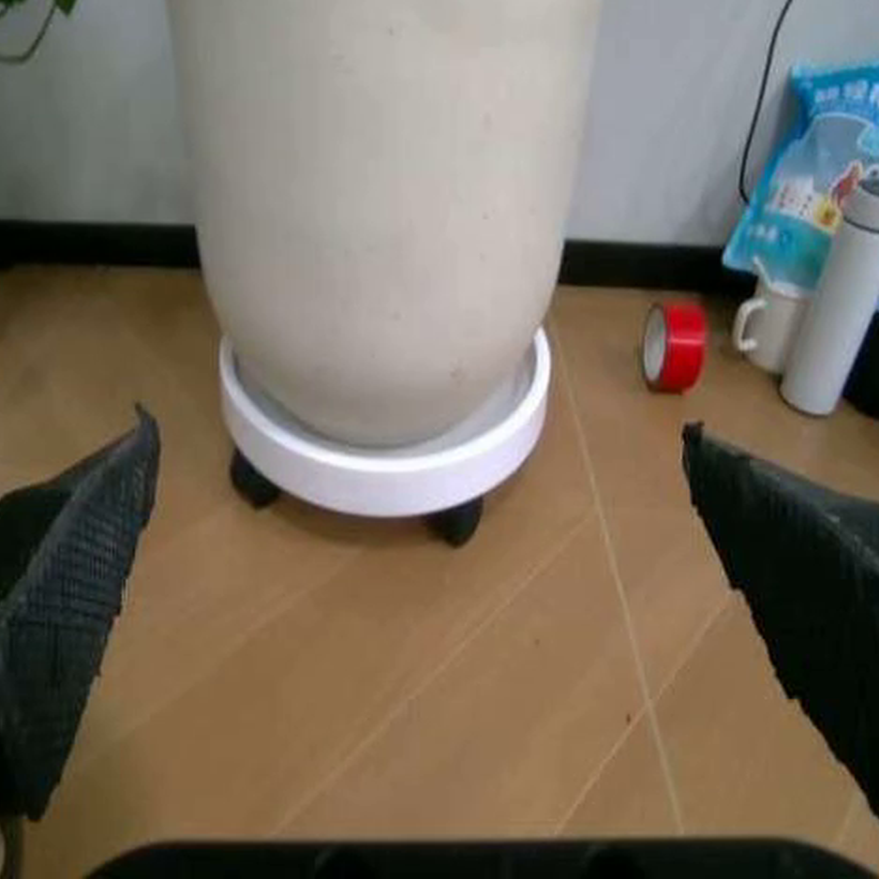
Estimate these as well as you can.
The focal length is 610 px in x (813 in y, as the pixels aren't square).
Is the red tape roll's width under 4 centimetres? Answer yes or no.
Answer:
no
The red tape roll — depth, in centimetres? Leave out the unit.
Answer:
82.0
